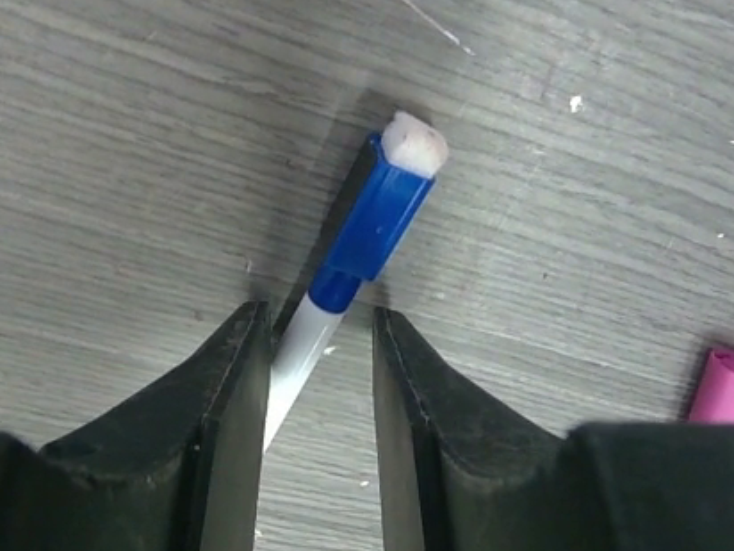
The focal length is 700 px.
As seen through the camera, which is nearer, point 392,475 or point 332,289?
point 392,475

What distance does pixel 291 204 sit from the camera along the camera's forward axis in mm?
136

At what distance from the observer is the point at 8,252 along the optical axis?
5.26 inches

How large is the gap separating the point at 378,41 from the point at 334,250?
0.039 meters

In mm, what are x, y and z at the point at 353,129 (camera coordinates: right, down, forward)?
(-3, -27, 129)

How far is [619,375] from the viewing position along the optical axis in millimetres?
173

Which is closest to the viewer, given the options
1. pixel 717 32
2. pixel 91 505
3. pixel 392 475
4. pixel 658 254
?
pixel 91 505

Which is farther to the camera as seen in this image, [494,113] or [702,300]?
[702,300]

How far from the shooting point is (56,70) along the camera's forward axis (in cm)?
11.6

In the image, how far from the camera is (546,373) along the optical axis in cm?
16.9

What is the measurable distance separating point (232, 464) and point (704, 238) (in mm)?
117

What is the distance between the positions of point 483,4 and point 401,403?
7.1 cm

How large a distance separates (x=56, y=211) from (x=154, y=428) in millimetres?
68

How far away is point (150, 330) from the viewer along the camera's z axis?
14.8 centimetres

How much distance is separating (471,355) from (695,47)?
0.258 ft

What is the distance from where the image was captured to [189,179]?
13.0 cm

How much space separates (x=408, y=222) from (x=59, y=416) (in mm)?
93

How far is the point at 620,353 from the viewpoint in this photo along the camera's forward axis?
16.9cm

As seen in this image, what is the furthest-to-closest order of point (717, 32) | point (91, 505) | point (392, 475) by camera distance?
point (717, 32)
point (392, 475)
point (91, 505)

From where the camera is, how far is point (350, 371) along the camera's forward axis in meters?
0.161

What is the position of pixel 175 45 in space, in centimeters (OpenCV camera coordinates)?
(-3.3, -4.0, 11.6)

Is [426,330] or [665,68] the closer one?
[665,68]

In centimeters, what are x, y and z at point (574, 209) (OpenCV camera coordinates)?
(4.3, -1.4, 14.5)
